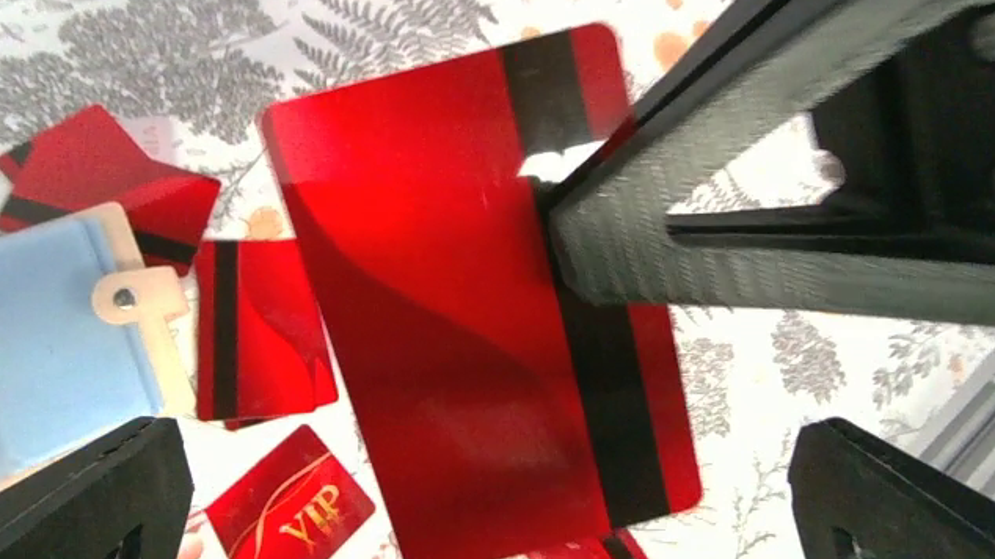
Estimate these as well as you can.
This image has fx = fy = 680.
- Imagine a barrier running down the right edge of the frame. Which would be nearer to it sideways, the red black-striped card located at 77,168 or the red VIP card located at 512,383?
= the red VIP card
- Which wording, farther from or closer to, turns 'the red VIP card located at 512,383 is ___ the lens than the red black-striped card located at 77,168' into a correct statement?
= closer to
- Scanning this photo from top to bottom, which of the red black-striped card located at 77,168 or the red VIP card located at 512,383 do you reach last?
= the red VIP card
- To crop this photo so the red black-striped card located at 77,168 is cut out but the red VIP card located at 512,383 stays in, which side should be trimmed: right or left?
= left
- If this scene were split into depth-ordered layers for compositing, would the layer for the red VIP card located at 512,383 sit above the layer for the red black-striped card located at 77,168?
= yes
